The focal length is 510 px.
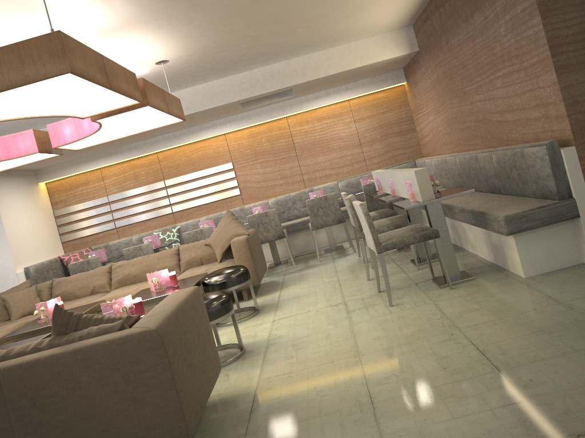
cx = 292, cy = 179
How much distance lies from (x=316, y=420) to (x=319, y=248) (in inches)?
192

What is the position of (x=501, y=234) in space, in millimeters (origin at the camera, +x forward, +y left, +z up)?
(3378, -1401, -371)

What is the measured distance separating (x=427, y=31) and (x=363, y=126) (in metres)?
2.09

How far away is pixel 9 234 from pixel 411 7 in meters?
5.66

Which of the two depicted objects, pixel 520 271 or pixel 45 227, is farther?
pixel 45 227

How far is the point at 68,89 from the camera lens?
2.95m

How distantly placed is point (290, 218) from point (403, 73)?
2.68 meters

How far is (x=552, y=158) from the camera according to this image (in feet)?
10.8

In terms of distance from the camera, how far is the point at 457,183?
217 inches

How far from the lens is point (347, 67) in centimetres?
627

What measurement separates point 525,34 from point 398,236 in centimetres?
167

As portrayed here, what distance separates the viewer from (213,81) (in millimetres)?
6326

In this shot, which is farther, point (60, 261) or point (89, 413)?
point (60, 261)

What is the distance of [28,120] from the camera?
19.1 ft

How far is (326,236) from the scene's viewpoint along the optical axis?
23.4 ft

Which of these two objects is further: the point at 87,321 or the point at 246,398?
the point at 246,398

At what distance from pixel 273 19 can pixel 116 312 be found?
282 centimetres

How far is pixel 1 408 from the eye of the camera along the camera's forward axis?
2053 millimetres

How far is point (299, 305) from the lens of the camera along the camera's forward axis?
4293mm

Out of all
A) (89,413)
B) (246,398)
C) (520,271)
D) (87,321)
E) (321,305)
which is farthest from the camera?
(321,305)

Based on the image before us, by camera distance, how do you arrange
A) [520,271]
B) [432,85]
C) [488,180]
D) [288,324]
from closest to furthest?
[520,271]
[288,324]
[488,180]
[432,85]

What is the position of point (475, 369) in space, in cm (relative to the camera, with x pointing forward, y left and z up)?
(231, -83, -87)

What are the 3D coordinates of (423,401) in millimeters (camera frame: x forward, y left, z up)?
(2140, -556, -944)
